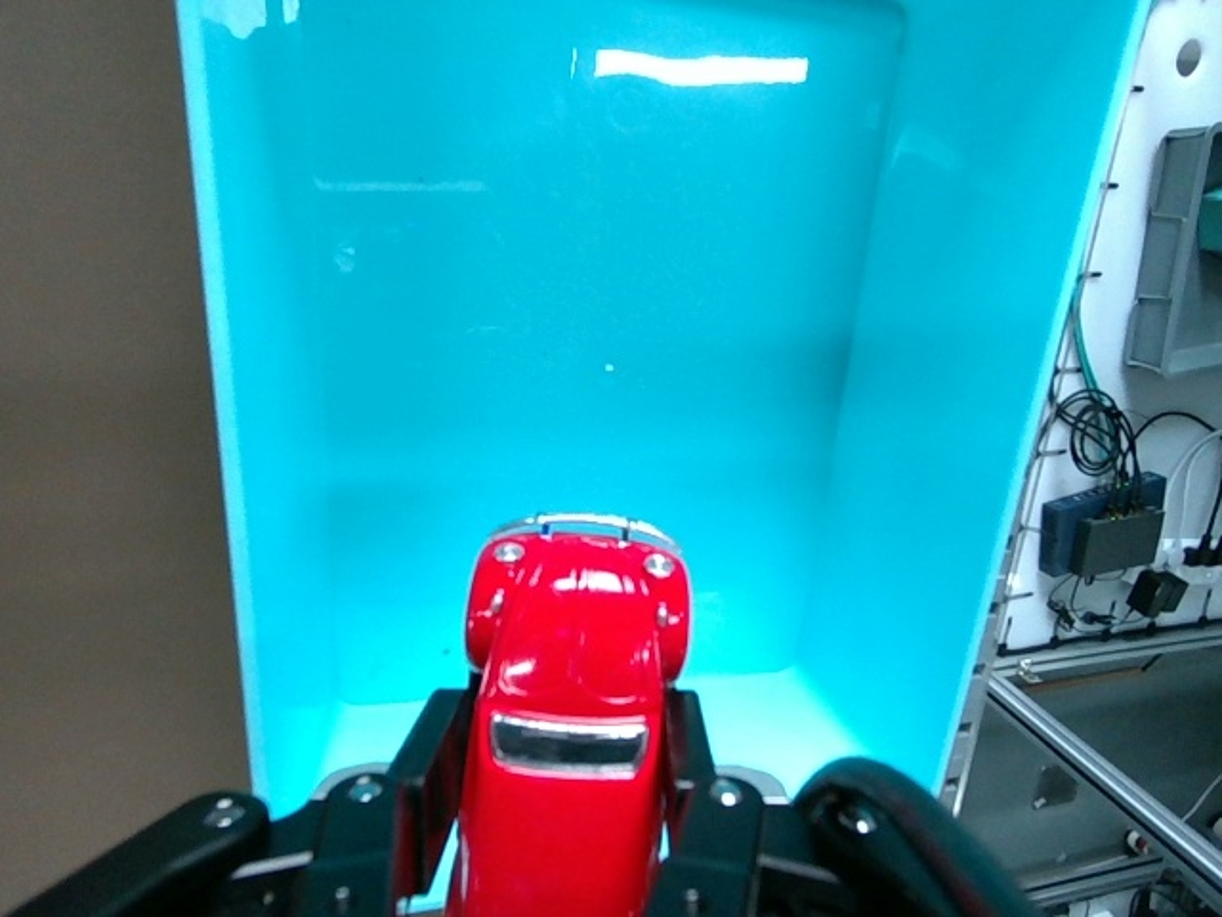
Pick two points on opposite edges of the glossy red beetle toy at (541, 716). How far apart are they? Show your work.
Physical size ≈ 3.5 cm
Opposite edges: (475, 712), (663, 725)
Size in the image = √((663 − 475)² + (725 − 712)²) = 188 px
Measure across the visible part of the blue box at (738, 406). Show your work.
Physical size ≈ 23.2 cm
Opposite edges: (218, 406), (1037, 406)
Size in the image = 1037 − 218 = 819 px
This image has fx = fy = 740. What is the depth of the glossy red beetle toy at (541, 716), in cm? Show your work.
Depth = focal length × physical size / size in the image = 740 × 3.5 / 188 = 13.8 cm
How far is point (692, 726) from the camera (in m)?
0.141
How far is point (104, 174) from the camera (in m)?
0.232
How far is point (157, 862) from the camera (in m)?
0.098
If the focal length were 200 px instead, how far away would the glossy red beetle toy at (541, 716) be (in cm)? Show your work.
Depth = focal length × physical size / size in the image = 200 × 3.5 / 188 = 3.7 cm
